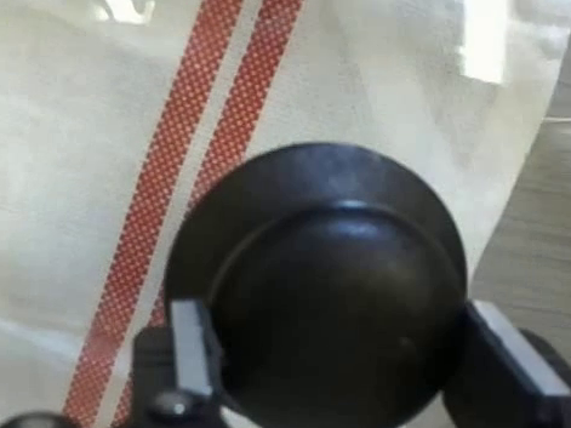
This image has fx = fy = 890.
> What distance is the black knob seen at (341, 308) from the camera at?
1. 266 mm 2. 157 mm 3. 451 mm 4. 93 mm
2.
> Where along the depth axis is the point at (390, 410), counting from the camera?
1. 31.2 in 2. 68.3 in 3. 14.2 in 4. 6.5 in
4.
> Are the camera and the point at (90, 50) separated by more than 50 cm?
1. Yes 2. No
2.
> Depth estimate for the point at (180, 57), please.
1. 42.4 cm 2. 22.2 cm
2.
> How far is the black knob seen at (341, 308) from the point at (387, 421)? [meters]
0.025 m.
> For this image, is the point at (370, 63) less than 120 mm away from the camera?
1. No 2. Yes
1.
